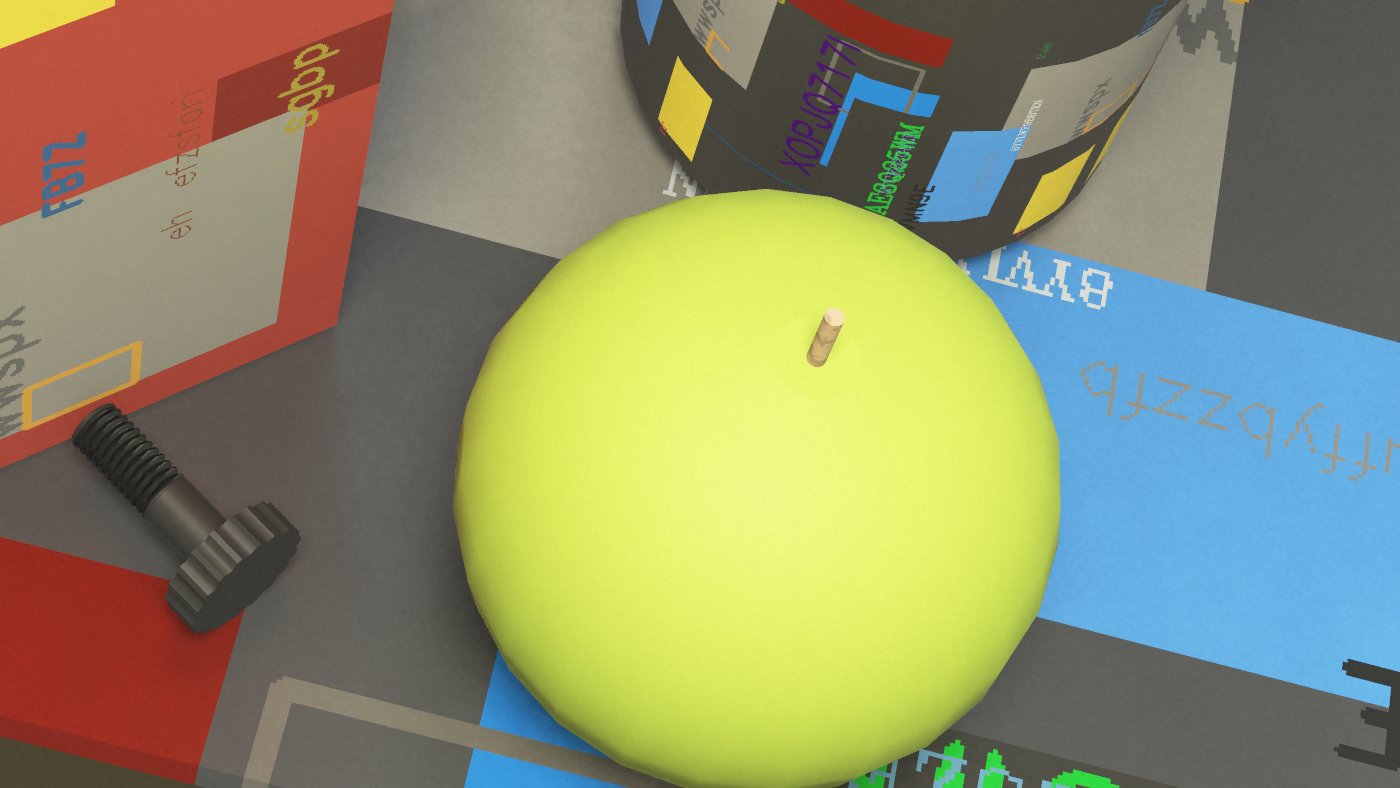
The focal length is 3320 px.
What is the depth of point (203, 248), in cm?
43.1
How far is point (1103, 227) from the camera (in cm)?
50.6
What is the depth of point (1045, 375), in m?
0.492
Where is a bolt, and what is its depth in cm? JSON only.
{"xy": [190, 524], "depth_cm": 44.1}
